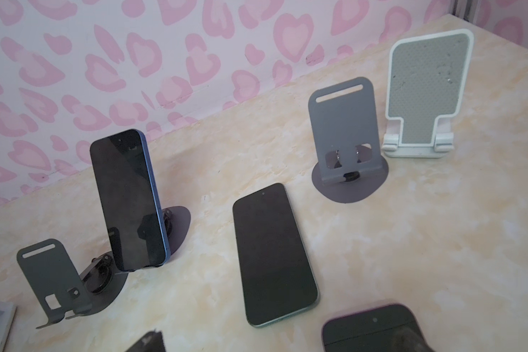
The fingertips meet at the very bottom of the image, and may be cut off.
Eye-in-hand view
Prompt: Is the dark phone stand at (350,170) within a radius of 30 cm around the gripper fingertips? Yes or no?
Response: yes

